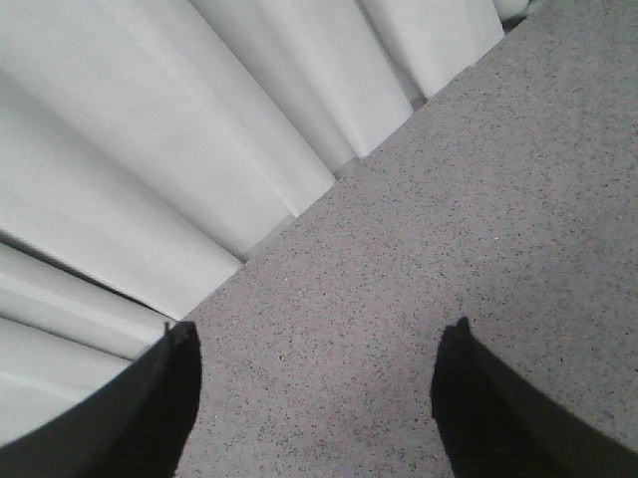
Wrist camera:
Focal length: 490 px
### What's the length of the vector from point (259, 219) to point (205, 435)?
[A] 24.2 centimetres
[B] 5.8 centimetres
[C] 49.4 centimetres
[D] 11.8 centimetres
A

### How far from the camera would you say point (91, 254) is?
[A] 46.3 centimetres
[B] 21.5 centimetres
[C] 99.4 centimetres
A

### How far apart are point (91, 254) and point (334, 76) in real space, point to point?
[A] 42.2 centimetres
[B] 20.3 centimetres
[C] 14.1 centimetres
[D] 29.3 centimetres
D

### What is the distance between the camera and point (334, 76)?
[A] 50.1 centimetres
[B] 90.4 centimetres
A

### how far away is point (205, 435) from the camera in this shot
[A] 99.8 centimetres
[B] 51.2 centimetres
B

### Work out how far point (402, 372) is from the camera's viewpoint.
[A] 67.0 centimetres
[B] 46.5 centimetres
B

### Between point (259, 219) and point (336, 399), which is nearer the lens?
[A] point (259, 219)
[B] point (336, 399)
B

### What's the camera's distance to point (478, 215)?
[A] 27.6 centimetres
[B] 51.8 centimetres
B

